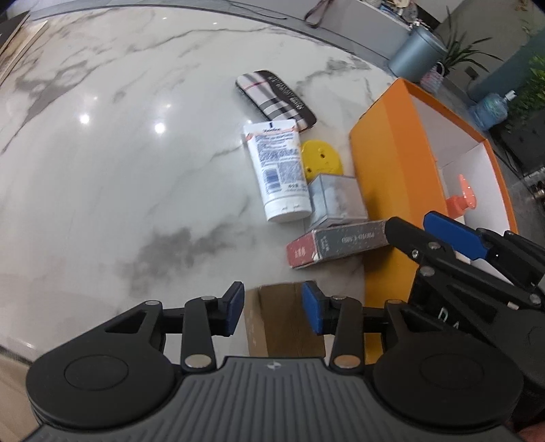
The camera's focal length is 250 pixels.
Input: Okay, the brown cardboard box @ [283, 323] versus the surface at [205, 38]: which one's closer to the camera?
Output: brown cardboard box @ [283, 323]
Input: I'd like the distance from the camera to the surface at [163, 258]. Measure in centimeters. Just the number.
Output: 20.1
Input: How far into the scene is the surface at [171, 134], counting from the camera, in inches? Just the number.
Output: 9.4
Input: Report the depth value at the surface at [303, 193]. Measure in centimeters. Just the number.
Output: 22.9
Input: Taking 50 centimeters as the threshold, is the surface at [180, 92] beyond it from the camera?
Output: No
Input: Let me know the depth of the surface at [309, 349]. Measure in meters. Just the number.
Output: 0.157
